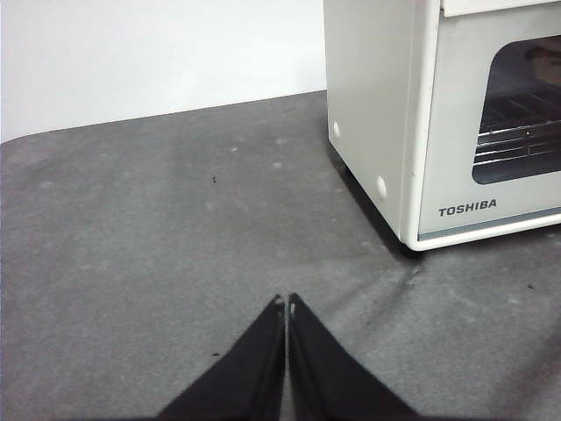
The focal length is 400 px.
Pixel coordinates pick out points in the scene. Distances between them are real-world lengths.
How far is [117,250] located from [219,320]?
0.471 feet

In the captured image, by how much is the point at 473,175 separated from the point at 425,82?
78 millimetres

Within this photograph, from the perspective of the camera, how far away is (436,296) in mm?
281

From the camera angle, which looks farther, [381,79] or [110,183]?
[110,183]

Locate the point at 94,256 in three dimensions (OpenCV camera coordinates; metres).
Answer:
(-0.174, 0.041, 0.362)

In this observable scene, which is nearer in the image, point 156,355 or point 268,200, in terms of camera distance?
point 156,355

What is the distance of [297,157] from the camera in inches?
19.59

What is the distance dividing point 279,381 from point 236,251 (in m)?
0.25

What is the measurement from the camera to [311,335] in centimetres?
9.1

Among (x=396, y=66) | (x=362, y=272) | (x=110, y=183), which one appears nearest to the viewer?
(x=396, y=66)

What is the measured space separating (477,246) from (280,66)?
1.598 feet

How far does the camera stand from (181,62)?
0.65 meters

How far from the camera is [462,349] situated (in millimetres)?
243

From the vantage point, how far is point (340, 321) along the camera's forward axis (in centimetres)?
27.0

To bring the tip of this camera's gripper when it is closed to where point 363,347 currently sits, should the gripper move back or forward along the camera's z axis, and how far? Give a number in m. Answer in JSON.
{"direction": "forward", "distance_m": 0.128}

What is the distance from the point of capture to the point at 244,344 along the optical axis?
0.09 m

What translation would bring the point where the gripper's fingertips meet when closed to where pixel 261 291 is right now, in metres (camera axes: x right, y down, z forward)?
(-0.020, 0.032, 0.179)

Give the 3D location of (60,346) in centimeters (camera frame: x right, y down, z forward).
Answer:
(-15.6, 9.3, 27.7)

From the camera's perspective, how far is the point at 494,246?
0.32 meters

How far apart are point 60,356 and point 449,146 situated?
286 mm

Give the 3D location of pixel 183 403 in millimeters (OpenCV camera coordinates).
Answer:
(-18, 33, 69)

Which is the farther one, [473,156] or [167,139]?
[167,139]

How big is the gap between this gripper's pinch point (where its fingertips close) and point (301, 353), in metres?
0.04

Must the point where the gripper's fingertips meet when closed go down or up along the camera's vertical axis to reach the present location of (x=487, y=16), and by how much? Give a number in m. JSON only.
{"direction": "up", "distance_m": 0.128}

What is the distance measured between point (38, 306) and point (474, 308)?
1.062 feet

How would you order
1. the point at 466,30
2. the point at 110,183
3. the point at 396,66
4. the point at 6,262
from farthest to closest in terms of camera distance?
the point at 110,183, the point at 6,262, the point at 396,66, the point at 466,30

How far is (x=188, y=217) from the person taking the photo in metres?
0.40
